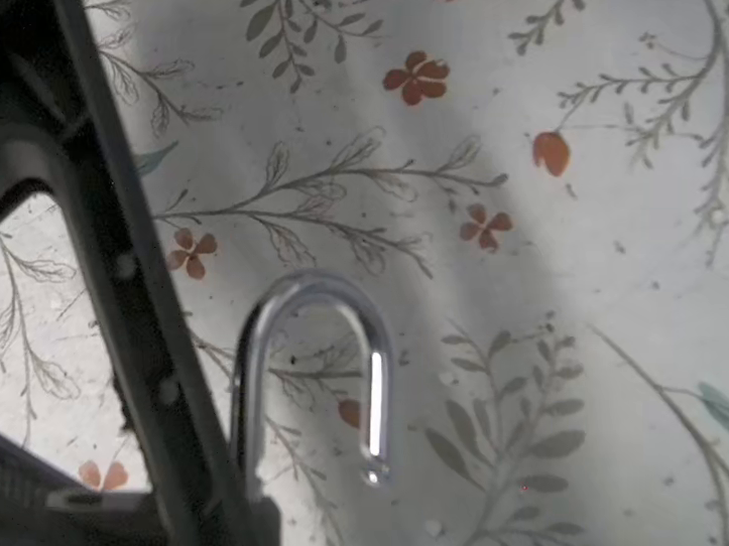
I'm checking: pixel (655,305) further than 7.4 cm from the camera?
Yes.
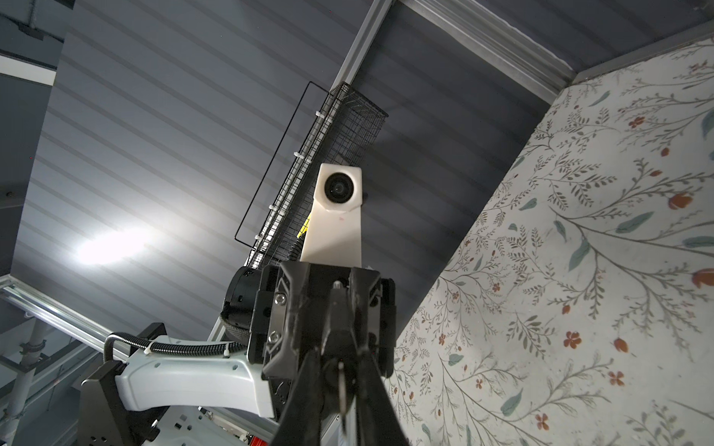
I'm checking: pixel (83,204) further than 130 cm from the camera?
No.
